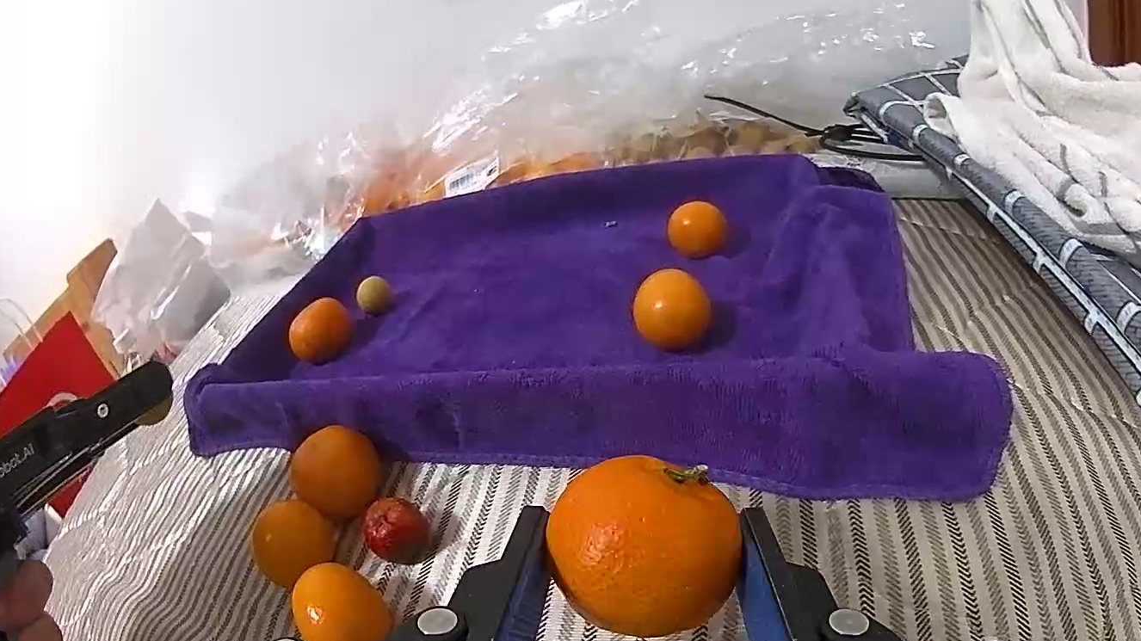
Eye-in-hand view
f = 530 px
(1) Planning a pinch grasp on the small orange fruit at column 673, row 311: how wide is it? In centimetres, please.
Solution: 3.3 centimetres
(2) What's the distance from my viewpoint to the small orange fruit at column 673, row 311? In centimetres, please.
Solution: 20.6 centimetres
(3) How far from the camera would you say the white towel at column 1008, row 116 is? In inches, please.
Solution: 8.3 inches
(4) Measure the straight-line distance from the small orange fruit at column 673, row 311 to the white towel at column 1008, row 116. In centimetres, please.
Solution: 22.2 centimetres
